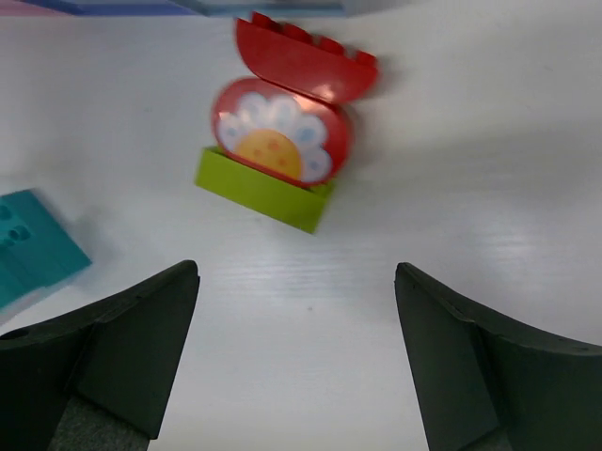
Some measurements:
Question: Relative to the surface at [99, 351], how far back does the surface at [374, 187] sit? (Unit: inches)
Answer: 4.3 inches

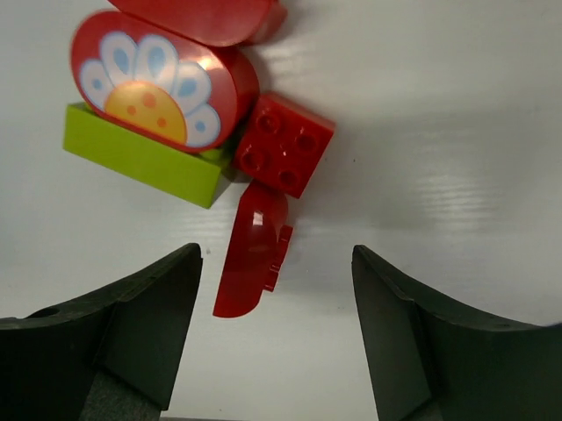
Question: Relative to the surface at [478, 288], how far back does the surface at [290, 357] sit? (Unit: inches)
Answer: 1.5 inches

